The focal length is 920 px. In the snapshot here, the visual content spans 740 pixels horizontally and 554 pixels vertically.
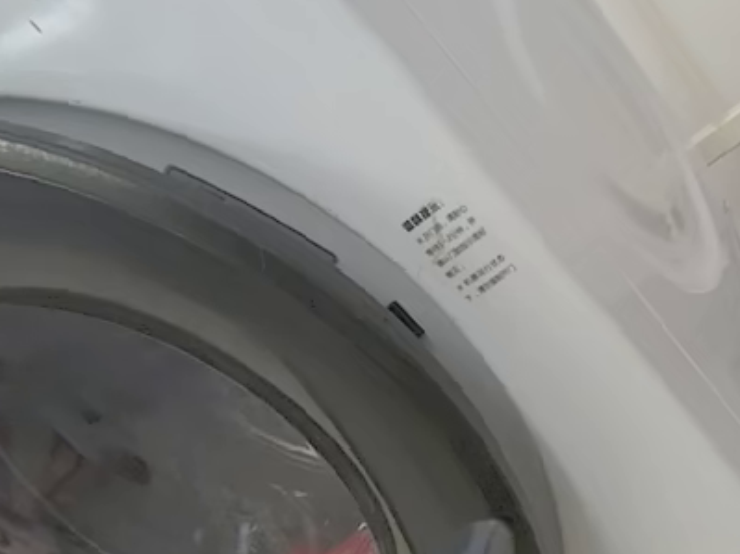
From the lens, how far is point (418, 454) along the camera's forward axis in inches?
16.38

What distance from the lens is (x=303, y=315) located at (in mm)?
397

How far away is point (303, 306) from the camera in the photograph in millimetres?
392

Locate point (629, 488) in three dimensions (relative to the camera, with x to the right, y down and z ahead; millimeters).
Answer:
(126, 106, 441)

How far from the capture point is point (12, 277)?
0.465 metres

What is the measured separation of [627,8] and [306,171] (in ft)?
2.812

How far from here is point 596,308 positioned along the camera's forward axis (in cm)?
40.6

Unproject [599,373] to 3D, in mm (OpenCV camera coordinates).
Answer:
(104, 44, 418)

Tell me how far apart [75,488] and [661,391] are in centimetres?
42.2

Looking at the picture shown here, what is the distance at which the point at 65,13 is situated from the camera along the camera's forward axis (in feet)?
1.399

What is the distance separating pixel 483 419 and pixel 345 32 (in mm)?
170

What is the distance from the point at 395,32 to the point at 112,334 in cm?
24.1

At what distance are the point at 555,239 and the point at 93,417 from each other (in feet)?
1.128

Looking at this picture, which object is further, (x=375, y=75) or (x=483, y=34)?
(x=483, y=34)

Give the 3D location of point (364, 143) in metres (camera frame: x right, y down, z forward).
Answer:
(-0.001, -0.055, 0.409)

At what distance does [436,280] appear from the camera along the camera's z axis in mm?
425

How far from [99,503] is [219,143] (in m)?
0.342

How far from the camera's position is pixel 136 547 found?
692 mm

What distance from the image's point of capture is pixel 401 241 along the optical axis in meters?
0.422
